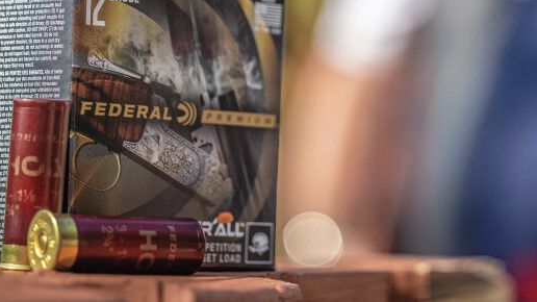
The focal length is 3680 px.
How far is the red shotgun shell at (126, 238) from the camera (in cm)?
121.6
